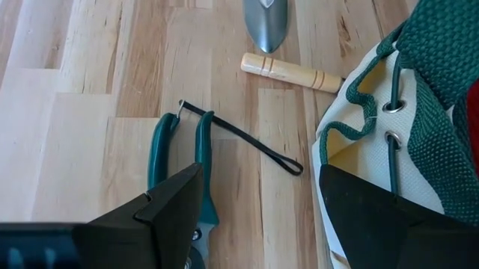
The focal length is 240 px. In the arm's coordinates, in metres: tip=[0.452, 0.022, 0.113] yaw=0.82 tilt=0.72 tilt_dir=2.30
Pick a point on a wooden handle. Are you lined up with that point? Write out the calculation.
Wooden handle: at (292, 72)
Going straight down, the gripper lands at: (244, 202)
Error right in the image ≈ 0.043 m
Error up in the image ≈ 0.115 m
Image right, in the arm's axes = (cos(yaw), sin(yaw)) = (cos(0.82), sin(0.82)) = (0.682, 0.731)
Image up, in the arm's axes = (-sin(yaw), cos(yaw)) = (-0.731, 0.682)
Move = error right × image right + error up × image up = 0.043 × (0.682, 0.731) + 0.115 × (-0.731, 0.682) = (-0.055, 0.110) m
New position = tip + move = (0.452, 0.022) + (-0.055, 0.110) = (0.397, 0.132) m
Length of the move = √((-0.055)² + 0.110²) = 0.123 m
Lined up (within 0.02 m)? 0.123 ≥ 0.02, so no
